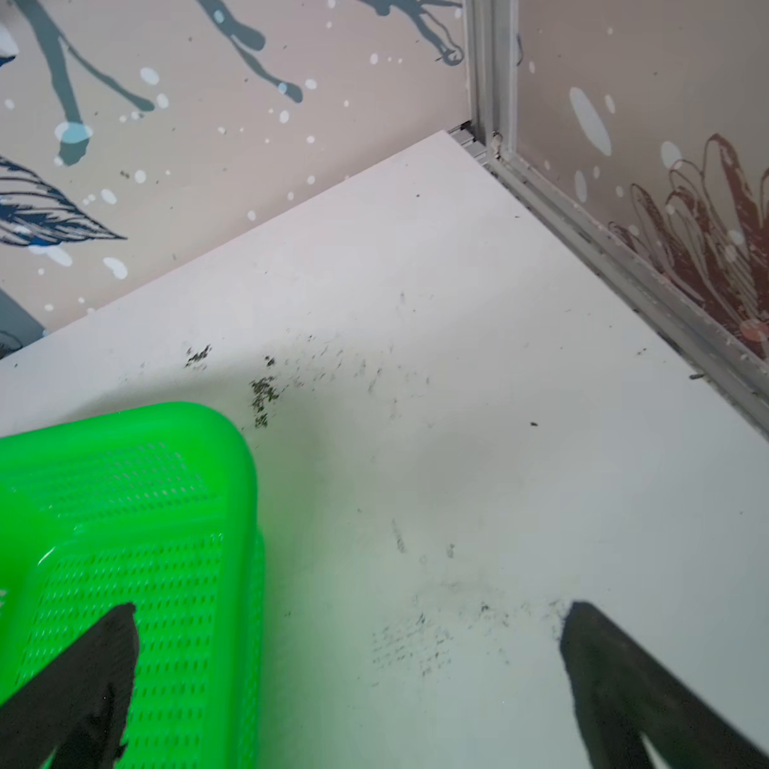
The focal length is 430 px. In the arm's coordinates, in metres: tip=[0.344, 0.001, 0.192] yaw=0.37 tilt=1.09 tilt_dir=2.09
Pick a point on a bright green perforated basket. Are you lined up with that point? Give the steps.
Bright green perforated basket: at (113, 421)
Spot straight below the gripper: (447, 672)
Error right in the picture ~ -0.183 m
Error up in the picture ~ 0.121 m
Picture right, in the arm's axes = (cos(yaw), sin(yaw)) = (cos(0.37), sin(0.37)) = (0.932, 0.362)
Picture up, in the arm's axes = (-sin(yaw), cos(yaw)) = (-0.362, 0.932)
Move = error right * picture right + error up * picture up = -0.183 * (0.932, 0.362) + 0.121 * (-0.362, 0.932) = (-0.214, 0.047) m
New position = tip + move = (0.344, 0.001) + (-0.214, 0.047) = (0.130, 0.048) m
Length of the move = sqrt((-0.214)**2 + 0.047**2) = 0.219 m
Lined up (within 0.02 m)? 0.219 >= 0.02, so no
